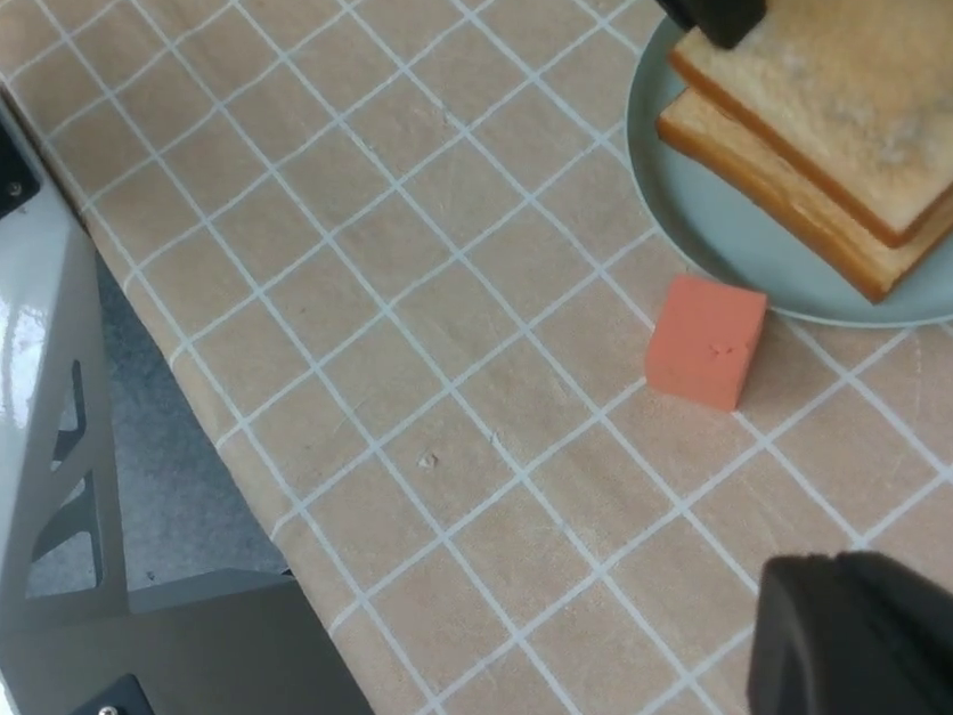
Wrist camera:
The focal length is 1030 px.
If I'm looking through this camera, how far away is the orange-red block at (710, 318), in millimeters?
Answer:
about 377 millimeters
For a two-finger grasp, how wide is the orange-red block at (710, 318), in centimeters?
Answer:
about 4 centimeters
